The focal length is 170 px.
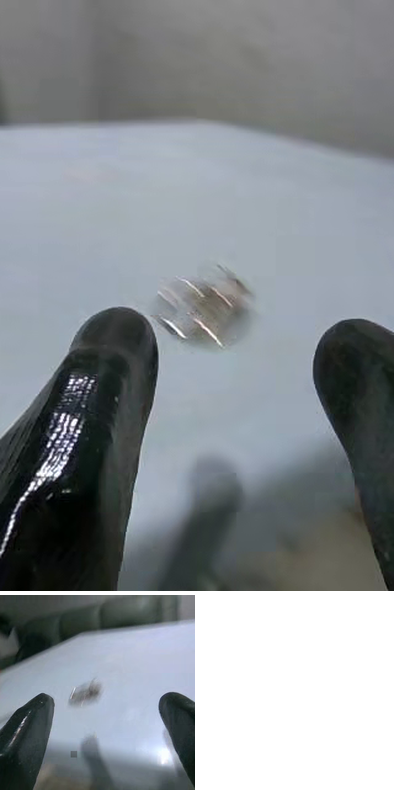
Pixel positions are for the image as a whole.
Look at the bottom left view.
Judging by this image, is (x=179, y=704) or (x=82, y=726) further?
(x=82, y=726)

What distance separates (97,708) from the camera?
20.6 centimetres

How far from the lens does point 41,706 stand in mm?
81

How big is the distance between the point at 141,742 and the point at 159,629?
0.672m

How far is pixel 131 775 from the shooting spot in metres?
0.137

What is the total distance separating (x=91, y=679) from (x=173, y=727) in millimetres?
213

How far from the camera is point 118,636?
70.8 cm

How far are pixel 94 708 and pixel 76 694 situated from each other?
0.162 ft

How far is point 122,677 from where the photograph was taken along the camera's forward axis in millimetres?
277

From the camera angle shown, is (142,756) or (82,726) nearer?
(142,756)

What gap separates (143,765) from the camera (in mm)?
129

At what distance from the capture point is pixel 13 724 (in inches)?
2.56

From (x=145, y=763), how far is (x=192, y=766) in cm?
6.1

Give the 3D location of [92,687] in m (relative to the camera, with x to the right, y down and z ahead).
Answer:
(-0.007, -0.008, 0.256)

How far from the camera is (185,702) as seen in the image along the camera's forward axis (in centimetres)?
8.0

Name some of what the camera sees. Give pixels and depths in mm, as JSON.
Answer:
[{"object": "keys", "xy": [85, 693], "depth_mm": 244}]

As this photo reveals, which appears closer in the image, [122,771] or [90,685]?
[122,771]

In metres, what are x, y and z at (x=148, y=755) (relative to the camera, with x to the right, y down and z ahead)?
(0.041, 0.051, 0.134)
